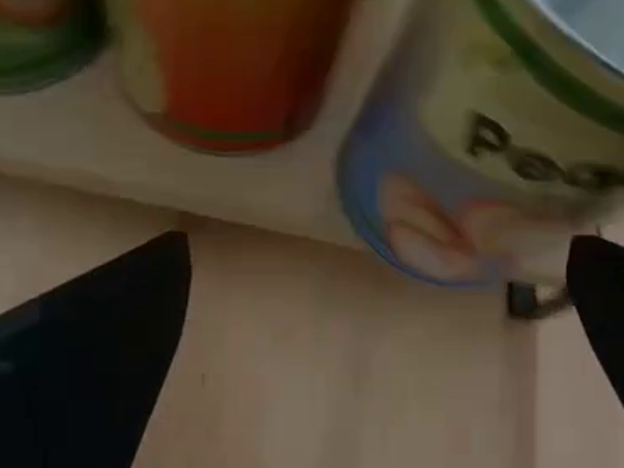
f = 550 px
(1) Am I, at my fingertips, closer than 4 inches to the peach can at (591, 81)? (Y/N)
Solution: Y
